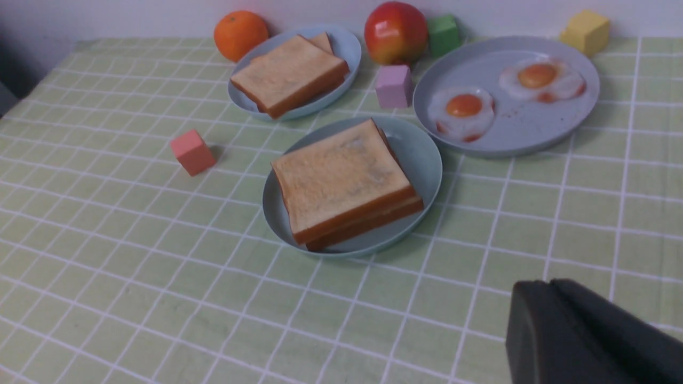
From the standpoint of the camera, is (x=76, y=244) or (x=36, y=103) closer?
(x=76, y=244)

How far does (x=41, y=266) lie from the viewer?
554 mm

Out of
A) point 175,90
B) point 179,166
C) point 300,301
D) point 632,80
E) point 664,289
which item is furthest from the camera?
point 175,90

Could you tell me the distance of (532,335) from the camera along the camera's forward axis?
0.090 m

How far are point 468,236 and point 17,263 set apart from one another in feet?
1.697

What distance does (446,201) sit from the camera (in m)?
0.461

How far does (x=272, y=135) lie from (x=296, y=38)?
0.505 ft

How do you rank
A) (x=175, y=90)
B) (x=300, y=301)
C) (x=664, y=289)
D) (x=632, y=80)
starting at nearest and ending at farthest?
(x=664, y=289), (x=300, y=301), (x=632, y=80), (x=175, y=90)

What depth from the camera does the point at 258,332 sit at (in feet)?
1.389

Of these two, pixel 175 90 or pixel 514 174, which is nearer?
pixel 514 174

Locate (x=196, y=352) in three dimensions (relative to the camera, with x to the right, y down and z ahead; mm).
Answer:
(-137, 134, 428)

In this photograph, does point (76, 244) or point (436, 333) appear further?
point (76, 244)

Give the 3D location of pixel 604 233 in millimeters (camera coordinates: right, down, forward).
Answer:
(206, 27, 396)

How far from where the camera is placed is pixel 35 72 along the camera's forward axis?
1069 millimetres

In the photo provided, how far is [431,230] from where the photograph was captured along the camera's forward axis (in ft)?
1.455

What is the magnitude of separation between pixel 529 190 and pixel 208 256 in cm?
32.1

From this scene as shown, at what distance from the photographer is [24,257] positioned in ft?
1.877

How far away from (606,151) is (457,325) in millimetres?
222

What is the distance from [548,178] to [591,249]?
8.3cm

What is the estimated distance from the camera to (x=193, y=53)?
0.785m

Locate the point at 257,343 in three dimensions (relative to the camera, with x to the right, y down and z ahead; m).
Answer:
(-0.081, 0.123, 0.417)

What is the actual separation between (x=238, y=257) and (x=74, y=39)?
713mm

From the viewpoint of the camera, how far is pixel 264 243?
0.487m
